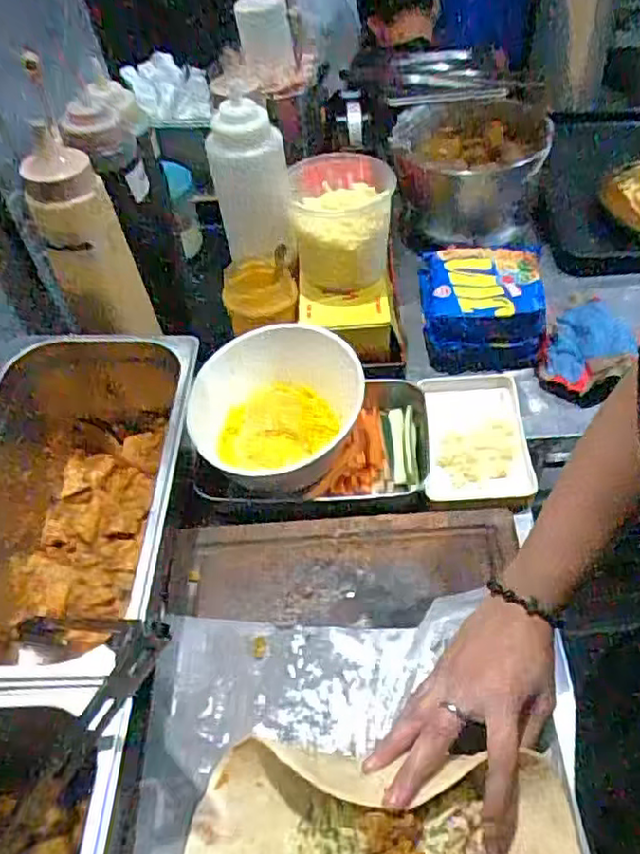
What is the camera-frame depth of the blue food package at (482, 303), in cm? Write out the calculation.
Edge pixels: (420, 309), (546, 309)
Actual size across the view: about 15.1 cm
Size in the image = 546 - 420 = 126 px
Focal length: about 660 px
Distance = focal length * actual size / size in the image = 660 * 15.1 / 126 = 79.1 cm
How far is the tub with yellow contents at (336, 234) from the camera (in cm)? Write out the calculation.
Edge pixels: (340, 153), (340, 296)
Actual size across the view: about 15.5 cm
Size in the image = 296 - 153 = 143 px
Distance = focal length * actual size / size in the image = 660 * 15.5 / 143 = 71.5 cm
